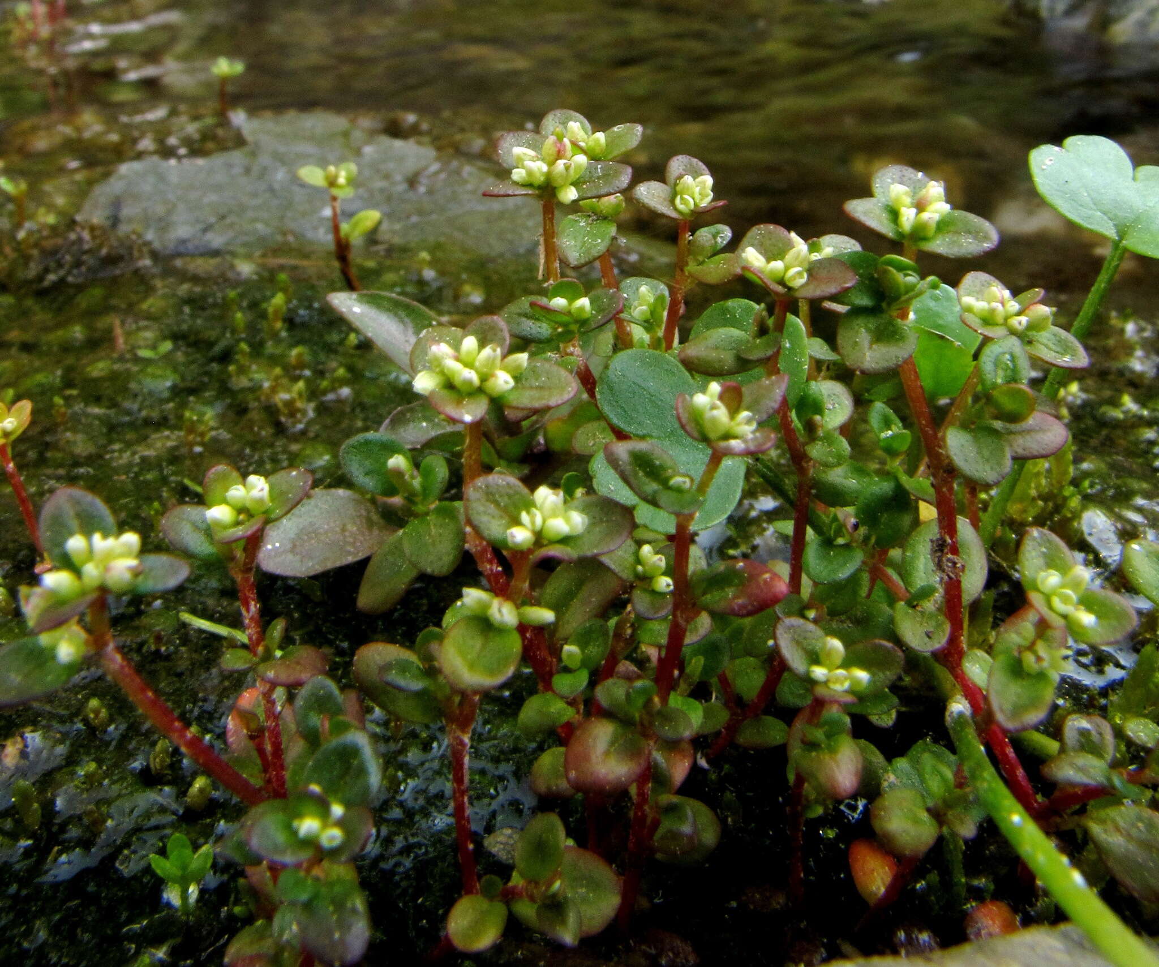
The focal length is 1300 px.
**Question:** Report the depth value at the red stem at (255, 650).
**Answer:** around 3.8 in

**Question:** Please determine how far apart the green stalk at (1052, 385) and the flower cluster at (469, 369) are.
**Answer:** around 2.3 in

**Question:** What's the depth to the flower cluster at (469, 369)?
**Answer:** around 3.6 in

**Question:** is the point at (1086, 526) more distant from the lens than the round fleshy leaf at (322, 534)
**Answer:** yes

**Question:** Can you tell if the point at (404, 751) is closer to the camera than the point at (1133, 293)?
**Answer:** yes

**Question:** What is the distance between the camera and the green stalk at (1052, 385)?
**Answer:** around 4.7 in

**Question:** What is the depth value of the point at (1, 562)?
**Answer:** around 4.9 in

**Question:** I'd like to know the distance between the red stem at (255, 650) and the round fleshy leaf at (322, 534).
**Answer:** around 0.5 in

